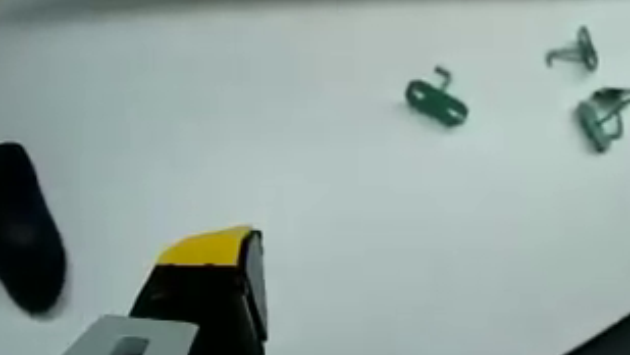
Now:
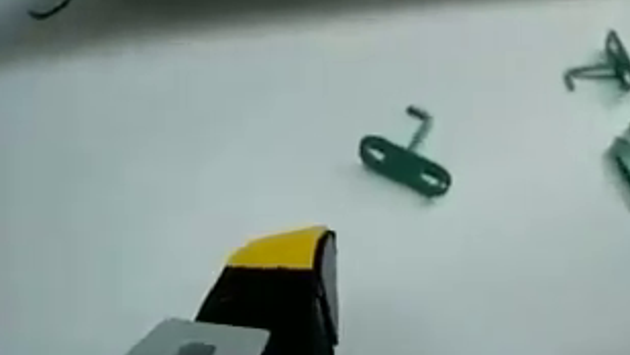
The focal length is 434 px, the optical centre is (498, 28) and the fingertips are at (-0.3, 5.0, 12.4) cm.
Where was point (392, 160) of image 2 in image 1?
[429, 98]
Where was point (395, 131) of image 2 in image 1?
[429, 80]
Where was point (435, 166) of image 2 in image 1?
[458, 103]
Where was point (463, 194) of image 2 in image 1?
[473, 128]
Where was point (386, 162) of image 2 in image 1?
[424, 100]
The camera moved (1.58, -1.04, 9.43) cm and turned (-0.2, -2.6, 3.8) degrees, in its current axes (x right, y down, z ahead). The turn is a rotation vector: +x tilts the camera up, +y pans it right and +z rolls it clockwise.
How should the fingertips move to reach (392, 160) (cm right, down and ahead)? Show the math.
Match in image 1: (429, 98)
Lens distortion: small
Without the rotation = (429, 98) rotated by (0.2, 2.6, -3.8) degrees = (454, 100)
Shift in x = 454 - 392 = 62 px
Pixels from centre = 454 - 498 = -44 px
Depth = (focal length * move right - pixels from centre * move ahead) / shift = (434 * 1.58 - (-44) * 9.43) / 62 = (685.72 - (-414.92)) / 62 = 1100.64 / 62 = 17.8 cm
Right of the camera ≈ -4.6 cm
Down from the camera ≈ 5.7 cm
Offset = (right, down, depth) - fingertips = (-4.6, 5.7, 17.8) - (-0.3, 5.0, 12.4) = (-4.3, 0.7, 5.4) cm
Between the fingers? no
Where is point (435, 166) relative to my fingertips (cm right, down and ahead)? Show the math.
Match in image 1: (458, 103)
Lens distortion: small
Without the rotation = (458, 103) rotated by (0.2, 2.6, -3.8) degrees = (483, 103)
Shift in y = 103 - 166 = -63 px
Pixels from centre = 103 - 28 = 75 px
Depth = (focal length * move down - pixels from centre * move ahead) / shift = (434 * (-1.04) - 75 * 9.43) / (-63) = (-451.36 - 707.25) / (-63) = -1158.61 / (-63) = 18.4 cm
Right of the camera ≈ -2.8 cm
Down from the camera ≈ 6.1 cm
Offset = (right, down, depth) - fingertips = (-2.8, 6.1, 18.4) - (-0.3, 5.0, 12.4) = (-2.5, 1.1, 6.0) cm
Between the fingers? no
